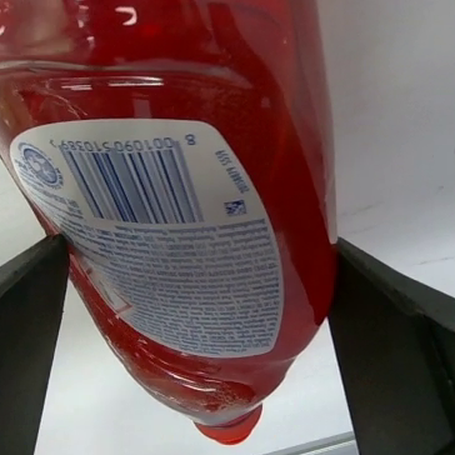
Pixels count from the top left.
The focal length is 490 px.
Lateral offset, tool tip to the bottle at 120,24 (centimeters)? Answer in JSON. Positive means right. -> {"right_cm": -1.2}
